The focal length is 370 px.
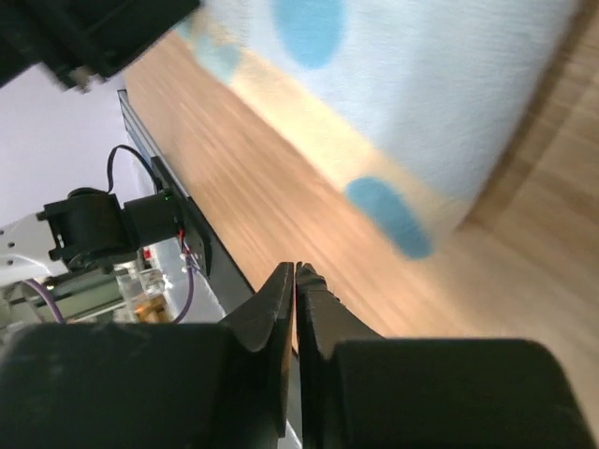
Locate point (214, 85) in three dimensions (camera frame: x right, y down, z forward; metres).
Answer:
(-0.065, -0.104, 0.274)

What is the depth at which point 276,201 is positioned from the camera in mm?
247

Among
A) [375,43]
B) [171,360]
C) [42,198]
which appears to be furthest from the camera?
[42,198]

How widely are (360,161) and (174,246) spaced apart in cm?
53.3

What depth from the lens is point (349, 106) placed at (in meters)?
0.138

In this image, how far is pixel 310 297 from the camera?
100mm

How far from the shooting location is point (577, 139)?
0.088 m

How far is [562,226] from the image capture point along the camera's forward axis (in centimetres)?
9.8

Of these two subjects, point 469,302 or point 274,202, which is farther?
point 274,202

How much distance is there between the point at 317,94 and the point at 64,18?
13.6 cm

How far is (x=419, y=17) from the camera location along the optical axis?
0.099 metres

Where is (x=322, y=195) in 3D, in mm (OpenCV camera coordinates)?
(11, -16, 196)

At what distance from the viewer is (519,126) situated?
99mm

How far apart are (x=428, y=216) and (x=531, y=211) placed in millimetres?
30

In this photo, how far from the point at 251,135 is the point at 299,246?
8.2 centimetres

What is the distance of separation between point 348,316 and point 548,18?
0.080 meters

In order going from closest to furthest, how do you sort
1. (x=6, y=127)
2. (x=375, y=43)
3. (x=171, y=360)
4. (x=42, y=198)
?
(x=171, y=360), (x=375, y=43), (x=6, y=127), (x=42, y=198)

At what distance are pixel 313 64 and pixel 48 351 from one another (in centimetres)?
14.0

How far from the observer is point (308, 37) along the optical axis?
5.68 inches

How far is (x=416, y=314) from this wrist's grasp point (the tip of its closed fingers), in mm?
59

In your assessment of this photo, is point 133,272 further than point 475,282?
Yes

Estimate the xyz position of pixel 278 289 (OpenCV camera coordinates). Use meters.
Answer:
(-0.006, 0.019, 0.106)

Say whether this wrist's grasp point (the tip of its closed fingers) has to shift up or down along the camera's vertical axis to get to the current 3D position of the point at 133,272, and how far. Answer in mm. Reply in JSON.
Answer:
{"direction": "down", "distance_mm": 76}

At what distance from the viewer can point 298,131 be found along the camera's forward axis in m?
0.172

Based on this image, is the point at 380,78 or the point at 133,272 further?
the point at 133,272

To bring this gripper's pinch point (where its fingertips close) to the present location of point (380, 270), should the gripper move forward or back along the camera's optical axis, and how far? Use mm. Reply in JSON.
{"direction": "forward", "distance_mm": 24}

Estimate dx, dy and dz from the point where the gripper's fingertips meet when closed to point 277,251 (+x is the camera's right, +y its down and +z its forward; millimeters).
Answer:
(-15, 2, 123)
